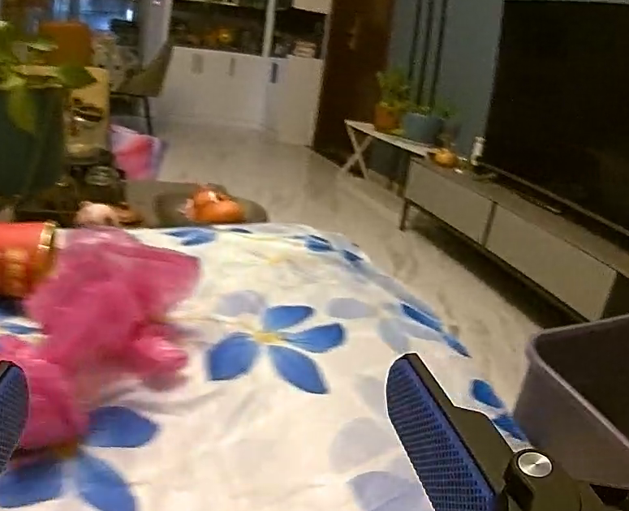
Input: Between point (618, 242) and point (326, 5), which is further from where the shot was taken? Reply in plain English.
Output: Given point (326, 5) and point (618, 242), the farther one from the lens is point (326, 5).
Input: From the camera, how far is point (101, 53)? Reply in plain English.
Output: The range from the camera to point (101, 53) is 2.94 m.
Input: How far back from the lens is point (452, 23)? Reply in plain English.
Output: Seen from the camera, point (452, 23) lies at a depth of 2.66 m.
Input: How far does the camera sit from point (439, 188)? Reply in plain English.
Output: The camera's distance to point (439, 188) comes out to 2.25 m.
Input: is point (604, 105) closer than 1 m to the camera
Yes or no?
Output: No
